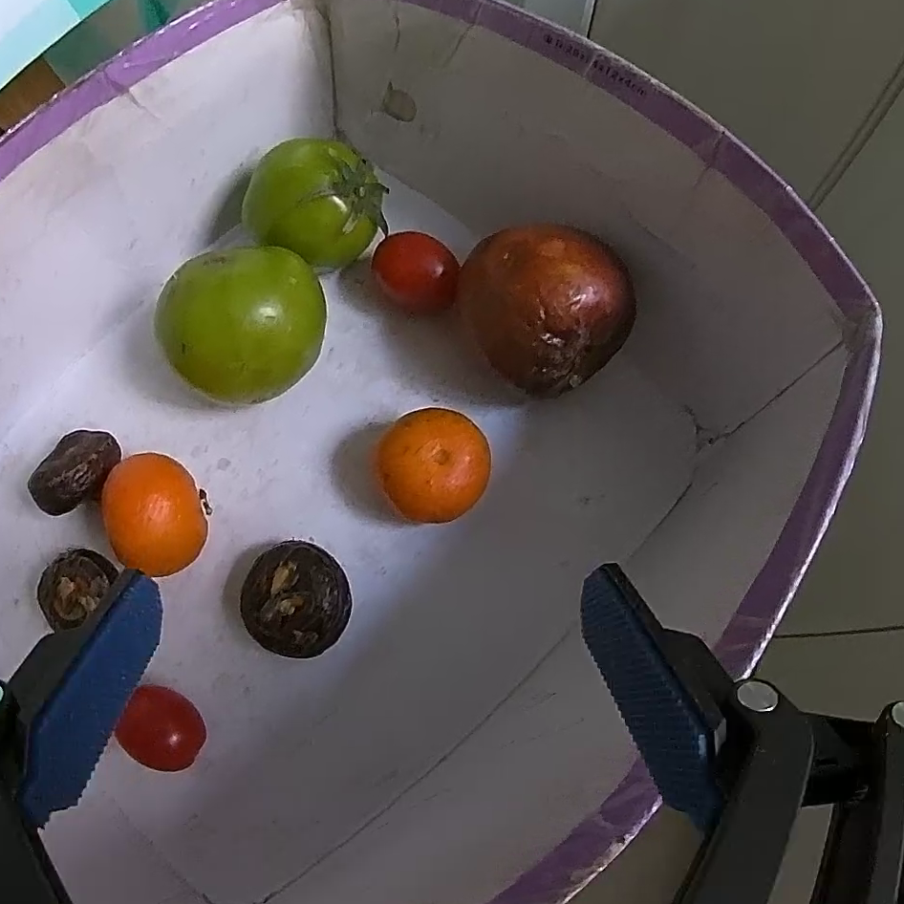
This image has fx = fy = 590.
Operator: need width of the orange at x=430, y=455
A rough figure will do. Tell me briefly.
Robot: Probably around 4 centimeters.
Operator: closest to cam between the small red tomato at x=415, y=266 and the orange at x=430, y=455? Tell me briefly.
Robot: The orange is the nearer one.
